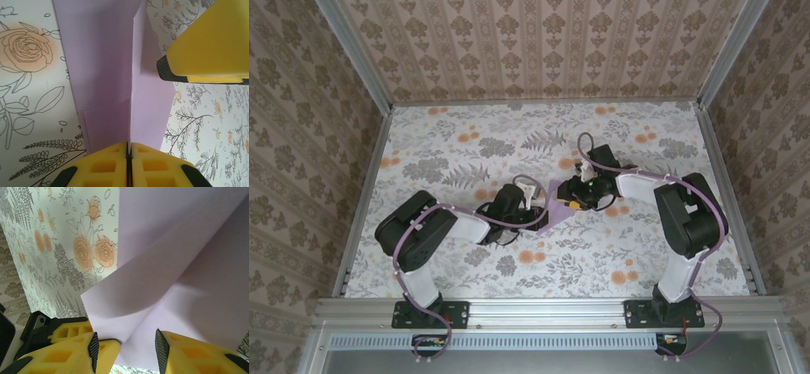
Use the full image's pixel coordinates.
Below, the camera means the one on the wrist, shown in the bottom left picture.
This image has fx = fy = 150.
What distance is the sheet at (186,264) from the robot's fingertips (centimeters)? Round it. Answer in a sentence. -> The Euclidean distance from the gripper fingertips to the sheet at (186,264) is 6 cm.
